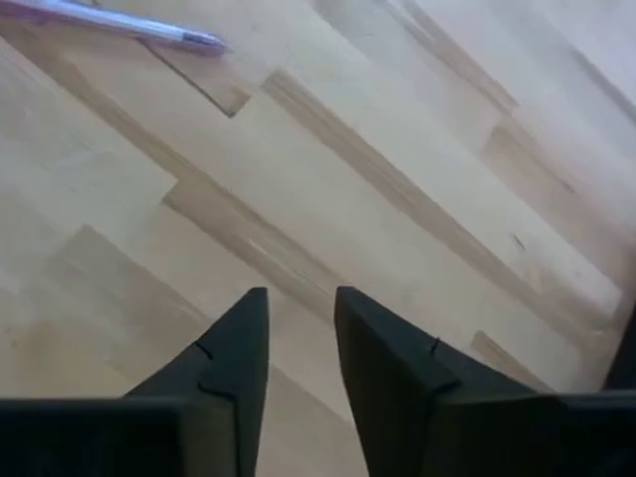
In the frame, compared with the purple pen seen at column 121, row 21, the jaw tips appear lower.
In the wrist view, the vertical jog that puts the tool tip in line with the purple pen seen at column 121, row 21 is 8.3 centimetres up.
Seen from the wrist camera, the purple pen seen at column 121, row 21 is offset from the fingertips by 8.7 centimetres to the left.
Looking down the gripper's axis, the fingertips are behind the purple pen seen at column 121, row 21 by 14.5 centimetres.
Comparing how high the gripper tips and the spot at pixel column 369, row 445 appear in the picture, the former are higher.
